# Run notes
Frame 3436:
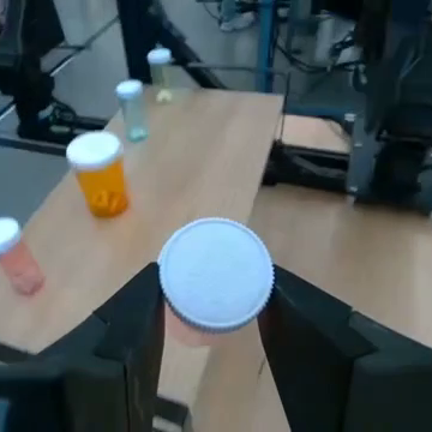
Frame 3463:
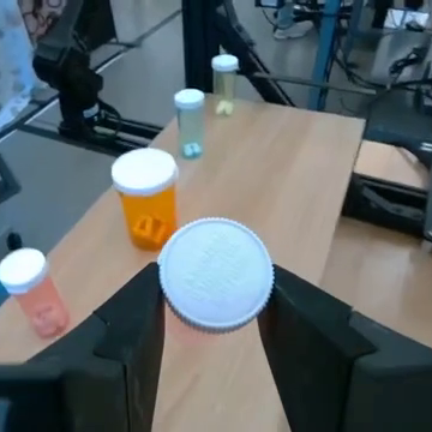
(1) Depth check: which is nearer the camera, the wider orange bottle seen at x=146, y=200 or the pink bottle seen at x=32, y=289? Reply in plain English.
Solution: The pink bottle is in front.
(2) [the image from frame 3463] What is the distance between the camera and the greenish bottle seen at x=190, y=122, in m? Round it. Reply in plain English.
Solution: It's roughly 0.36 m from the lens.
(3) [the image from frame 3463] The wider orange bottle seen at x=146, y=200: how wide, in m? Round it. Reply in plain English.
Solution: 0.04 m, roughly.
